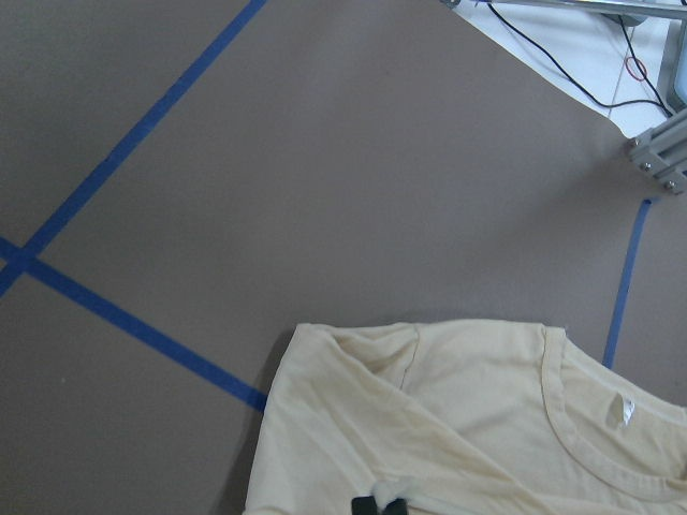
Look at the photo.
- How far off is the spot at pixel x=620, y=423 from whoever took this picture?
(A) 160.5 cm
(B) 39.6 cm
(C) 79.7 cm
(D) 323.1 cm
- (B)
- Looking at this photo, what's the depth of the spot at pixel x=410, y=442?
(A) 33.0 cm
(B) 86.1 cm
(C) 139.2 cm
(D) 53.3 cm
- (A)
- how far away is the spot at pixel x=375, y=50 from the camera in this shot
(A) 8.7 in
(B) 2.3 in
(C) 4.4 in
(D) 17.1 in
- (D)
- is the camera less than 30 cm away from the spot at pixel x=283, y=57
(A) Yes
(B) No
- (B)
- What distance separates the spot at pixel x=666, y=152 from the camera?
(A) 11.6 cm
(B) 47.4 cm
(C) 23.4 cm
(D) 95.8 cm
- (B)
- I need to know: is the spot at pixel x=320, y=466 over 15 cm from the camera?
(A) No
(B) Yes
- (B)
